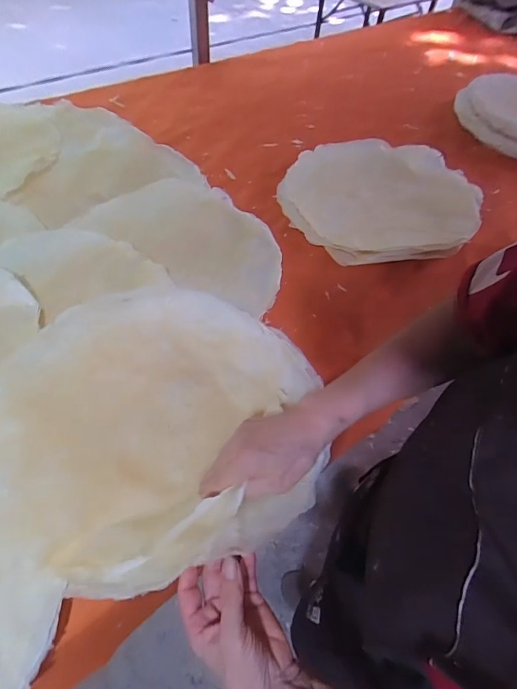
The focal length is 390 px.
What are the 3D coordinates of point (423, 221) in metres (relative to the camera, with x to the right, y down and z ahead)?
(0.321, -0.239, 0.759)

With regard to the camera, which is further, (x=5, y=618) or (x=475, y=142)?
(x=475, y=142)

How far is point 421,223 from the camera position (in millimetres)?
753

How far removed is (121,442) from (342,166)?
0.70m

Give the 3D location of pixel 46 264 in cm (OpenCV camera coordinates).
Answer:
(-32.8, -12.3, 60.5)

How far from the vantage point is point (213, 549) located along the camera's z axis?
1.137ft

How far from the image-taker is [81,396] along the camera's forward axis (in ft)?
1.53

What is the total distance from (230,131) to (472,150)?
591mm

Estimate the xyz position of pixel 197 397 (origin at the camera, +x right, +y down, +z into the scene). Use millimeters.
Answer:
(-77, 67, 496)

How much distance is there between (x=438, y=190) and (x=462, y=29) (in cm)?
110.4

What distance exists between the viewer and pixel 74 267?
0.61m

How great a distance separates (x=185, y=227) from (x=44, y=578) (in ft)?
1.76

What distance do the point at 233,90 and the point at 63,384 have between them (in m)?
0.94

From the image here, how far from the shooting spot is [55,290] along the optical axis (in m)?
0.59

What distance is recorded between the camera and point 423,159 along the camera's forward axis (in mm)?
839

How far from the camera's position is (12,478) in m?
0.40

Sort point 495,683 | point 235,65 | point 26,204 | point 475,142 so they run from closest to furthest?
point 495,683 → point 26,204 → point 475,142 → point 235,65

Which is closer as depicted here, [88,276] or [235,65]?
[88,276]

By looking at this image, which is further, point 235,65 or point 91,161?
point 235,65

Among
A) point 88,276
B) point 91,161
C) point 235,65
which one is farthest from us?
point 235,65

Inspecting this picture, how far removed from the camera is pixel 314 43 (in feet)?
3.88

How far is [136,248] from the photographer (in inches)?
25.21

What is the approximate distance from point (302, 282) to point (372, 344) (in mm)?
156
